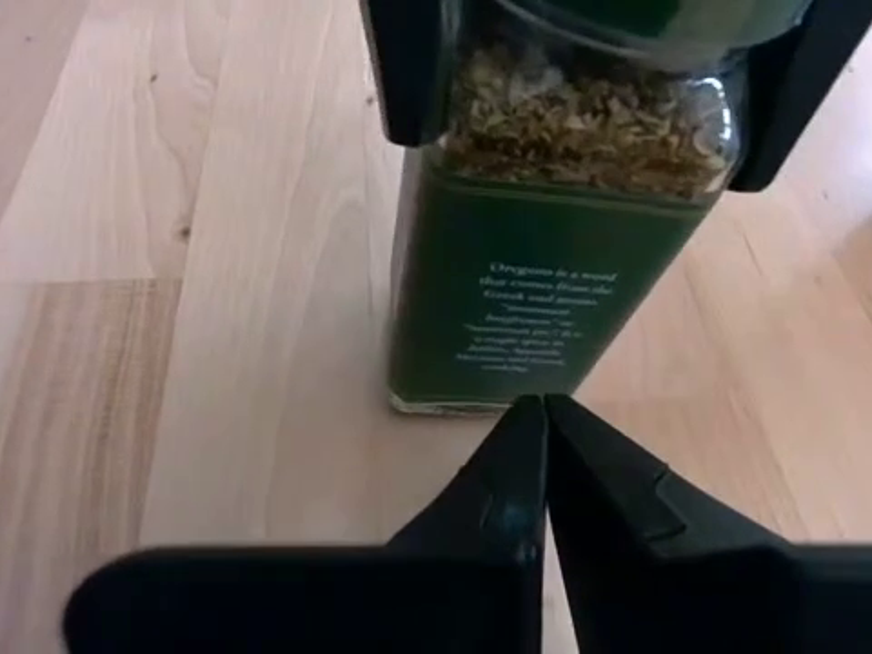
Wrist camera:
How far forward, along the gripper's axis, is the jar at (498,393) from the tips of the jaws? Answer: 0.5 inches
